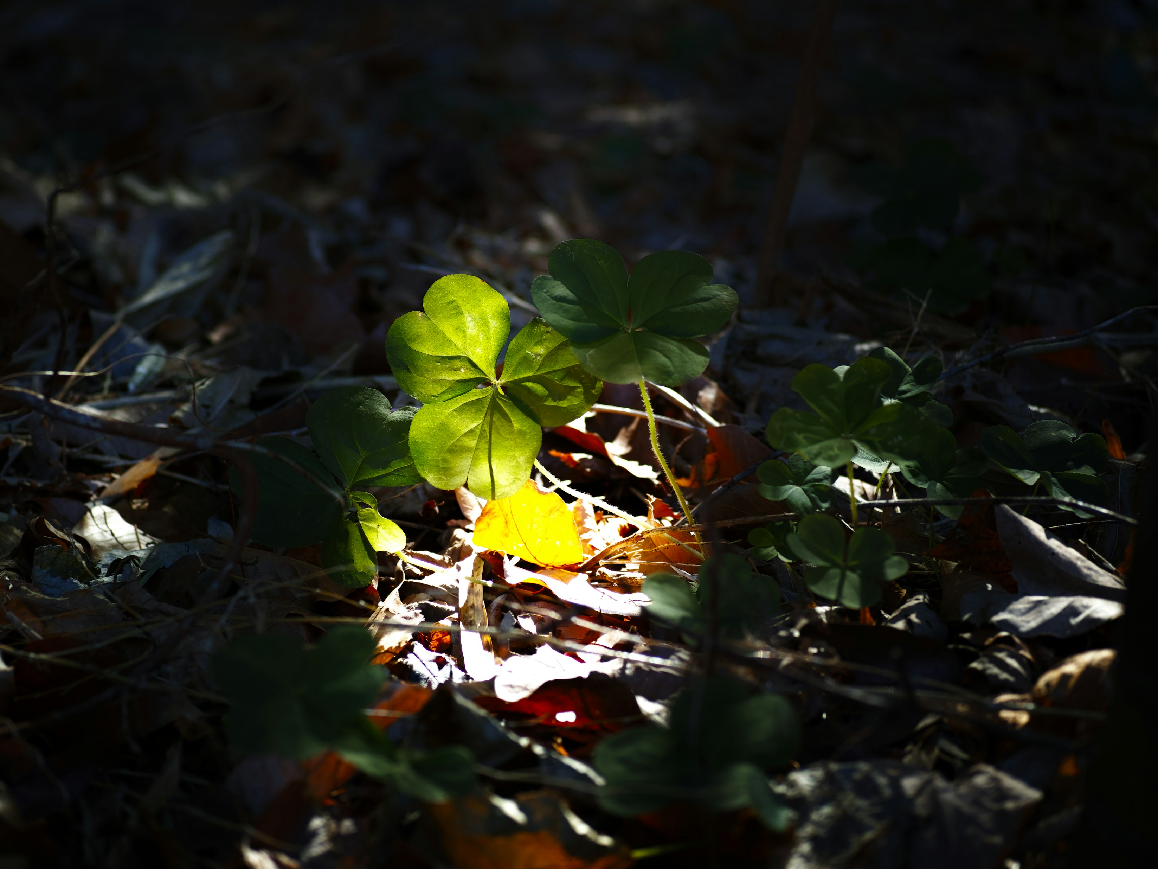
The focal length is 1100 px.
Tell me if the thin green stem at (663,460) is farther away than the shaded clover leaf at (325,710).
yes
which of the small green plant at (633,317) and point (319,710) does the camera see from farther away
Looks like the small green plant at (633,317).
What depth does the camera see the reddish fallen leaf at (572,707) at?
The depth is 8.0 inches.
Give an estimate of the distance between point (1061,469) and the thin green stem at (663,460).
I get 3.1 inches.
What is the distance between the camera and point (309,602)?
The camera is 9.0 inches from point (309,602).
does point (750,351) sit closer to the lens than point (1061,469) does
no
